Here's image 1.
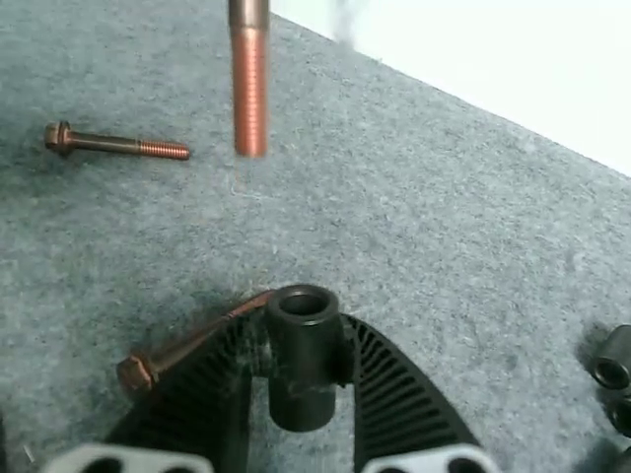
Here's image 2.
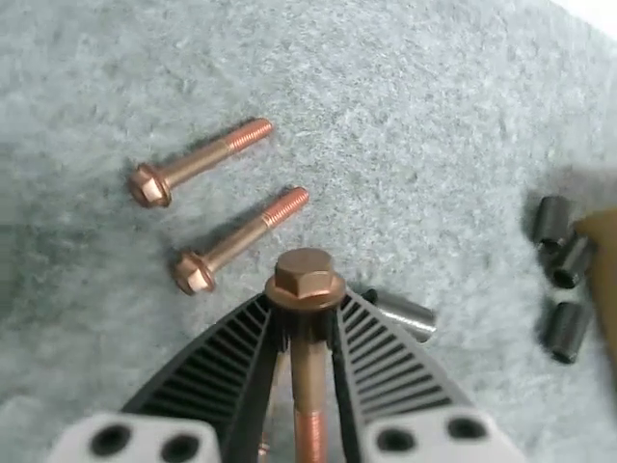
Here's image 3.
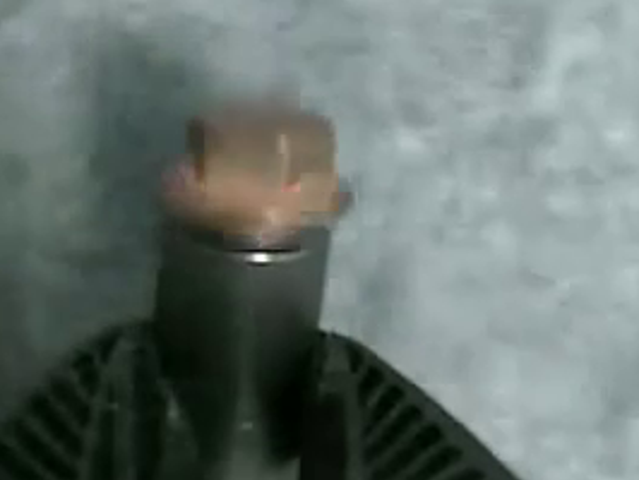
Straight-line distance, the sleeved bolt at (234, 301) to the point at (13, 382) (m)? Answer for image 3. 0.041m.
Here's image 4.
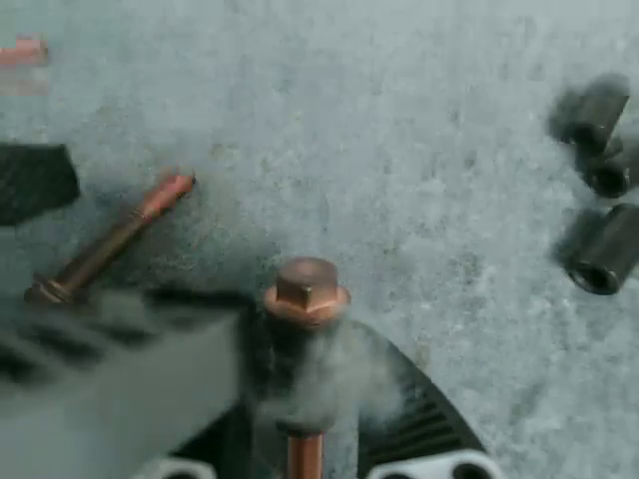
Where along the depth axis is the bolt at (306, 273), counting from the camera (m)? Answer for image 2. 0.107m.
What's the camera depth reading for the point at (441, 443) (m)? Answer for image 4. 0.080m.
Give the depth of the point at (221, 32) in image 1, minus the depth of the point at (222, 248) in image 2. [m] 0.206m.
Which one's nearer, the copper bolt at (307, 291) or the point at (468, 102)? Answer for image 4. The copper bolt at (307, 291).
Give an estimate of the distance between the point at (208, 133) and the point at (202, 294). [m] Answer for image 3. 0.017m.
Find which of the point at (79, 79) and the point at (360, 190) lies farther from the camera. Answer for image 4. The point at (79, 79).
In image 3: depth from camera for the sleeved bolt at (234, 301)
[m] 0.112m.
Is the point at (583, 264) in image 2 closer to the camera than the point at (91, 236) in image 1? No.
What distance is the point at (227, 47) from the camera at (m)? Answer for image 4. 0.230m.
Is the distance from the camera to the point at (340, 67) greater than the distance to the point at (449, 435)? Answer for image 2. Yes.
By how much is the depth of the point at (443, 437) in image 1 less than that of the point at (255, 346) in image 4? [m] 0.022m.
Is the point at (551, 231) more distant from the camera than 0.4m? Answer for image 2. No.
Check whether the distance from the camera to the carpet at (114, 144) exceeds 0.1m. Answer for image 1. Yes.
